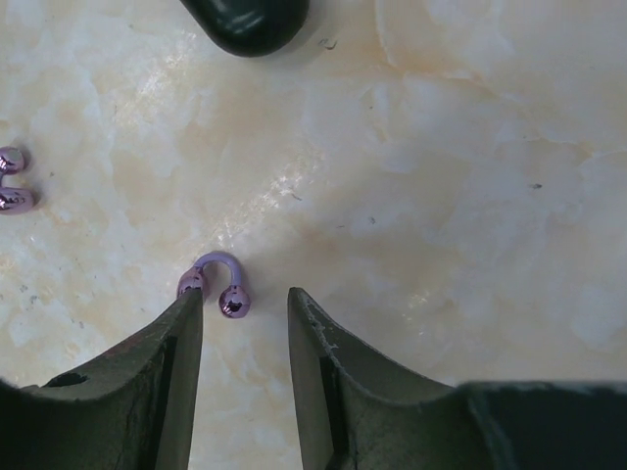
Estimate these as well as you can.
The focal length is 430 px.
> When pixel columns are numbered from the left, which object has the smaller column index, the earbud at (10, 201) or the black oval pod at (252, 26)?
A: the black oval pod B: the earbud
B
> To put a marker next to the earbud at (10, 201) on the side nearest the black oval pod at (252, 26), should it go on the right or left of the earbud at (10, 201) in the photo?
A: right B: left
A
